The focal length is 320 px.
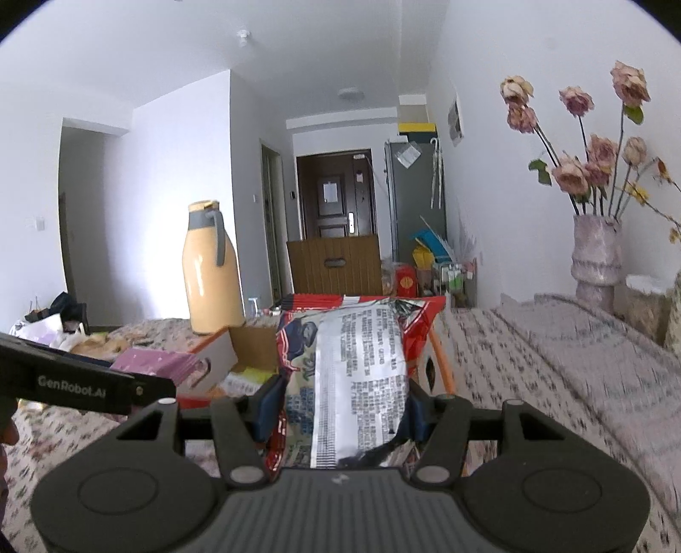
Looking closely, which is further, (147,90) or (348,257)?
(147,90)

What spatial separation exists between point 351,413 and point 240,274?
302.2 centimetres

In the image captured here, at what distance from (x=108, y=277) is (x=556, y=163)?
13.806 feet

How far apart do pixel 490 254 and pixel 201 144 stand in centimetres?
273.9

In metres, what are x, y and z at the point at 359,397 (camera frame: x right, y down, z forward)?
(0.006, 0.033, 0.111)

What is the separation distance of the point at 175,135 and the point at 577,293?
3.48 m

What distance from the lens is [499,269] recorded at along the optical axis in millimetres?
1558

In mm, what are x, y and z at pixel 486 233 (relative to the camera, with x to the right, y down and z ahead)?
(867, -445, 1726)

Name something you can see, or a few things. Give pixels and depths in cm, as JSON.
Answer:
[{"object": "patterned tablecloth", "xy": [553, 383], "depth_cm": 35.9}, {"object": "pink packet", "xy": [158, 362], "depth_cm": 18.5}]

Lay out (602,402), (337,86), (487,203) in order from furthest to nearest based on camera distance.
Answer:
(337,86), (487,203), (602,402)

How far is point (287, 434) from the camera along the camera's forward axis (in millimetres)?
114

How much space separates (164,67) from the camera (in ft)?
6.47

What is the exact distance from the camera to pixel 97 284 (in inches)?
124.30

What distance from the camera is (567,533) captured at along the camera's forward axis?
3.2 cm

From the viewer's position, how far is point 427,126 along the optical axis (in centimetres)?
283.6

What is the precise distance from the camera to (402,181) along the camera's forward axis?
293.2 cm

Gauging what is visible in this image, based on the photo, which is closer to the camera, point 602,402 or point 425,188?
point 602,402

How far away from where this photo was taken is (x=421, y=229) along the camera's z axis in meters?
3.04
